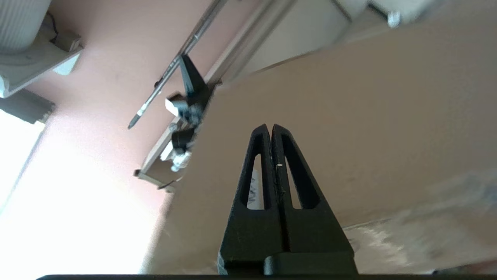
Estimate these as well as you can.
Between point <318, 33> and point <294, 47>, how far is it?
(A) 228 mm
(B) 111 mm
(C) 964 mm
(D) 469 mm
(B)
Estimate the camera's range to point <294, 47>.
(A) 404 mm
(B) 1682 mm
(C) 1046 mm
(D) 650 mm
(C)
Does point <318, 33> lie beyond 500 mm of the camera?
(A) No
(B) Yes
(B)
